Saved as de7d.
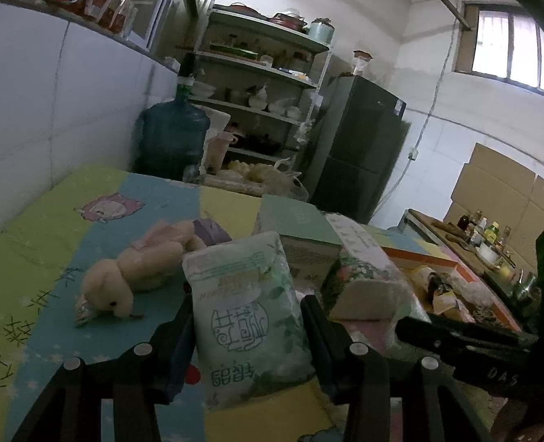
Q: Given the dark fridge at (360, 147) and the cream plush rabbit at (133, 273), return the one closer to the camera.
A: The cream plush rabbit
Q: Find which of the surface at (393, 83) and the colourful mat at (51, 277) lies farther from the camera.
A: The surface at (393, 83)
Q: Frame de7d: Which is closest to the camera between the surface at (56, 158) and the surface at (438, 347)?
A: The surface at (438, 347)
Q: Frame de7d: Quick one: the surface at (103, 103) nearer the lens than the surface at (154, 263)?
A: No
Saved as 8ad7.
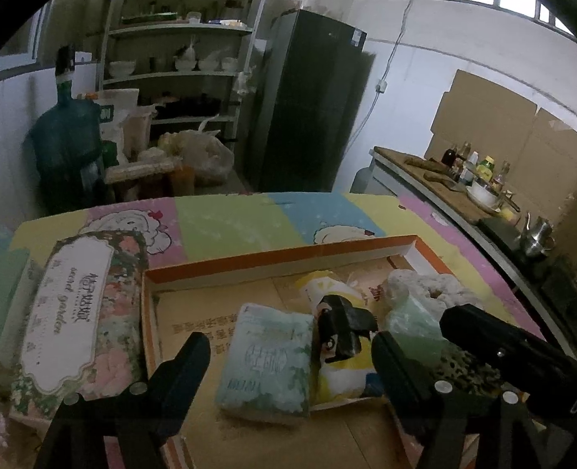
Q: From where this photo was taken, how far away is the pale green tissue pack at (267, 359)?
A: Roughly 13.3 centimetres
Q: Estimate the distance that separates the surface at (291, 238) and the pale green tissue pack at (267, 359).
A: Roughly 16.6 centimetres
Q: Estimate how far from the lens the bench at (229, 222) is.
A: Roughly 28.9 centimetres
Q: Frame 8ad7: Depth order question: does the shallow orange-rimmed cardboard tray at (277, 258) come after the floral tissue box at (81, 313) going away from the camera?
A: Yes
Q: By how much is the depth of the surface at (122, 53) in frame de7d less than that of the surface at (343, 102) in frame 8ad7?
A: 133.4 centimetres
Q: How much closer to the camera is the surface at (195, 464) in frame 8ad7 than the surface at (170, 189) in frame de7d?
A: 26.9 centimetres
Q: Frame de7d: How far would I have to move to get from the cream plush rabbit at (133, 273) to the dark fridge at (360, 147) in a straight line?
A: Roughly 201.7 centimetres
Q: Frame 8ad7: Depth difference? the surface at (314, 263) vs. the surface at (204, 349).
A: Roughly 13.4 centimetres
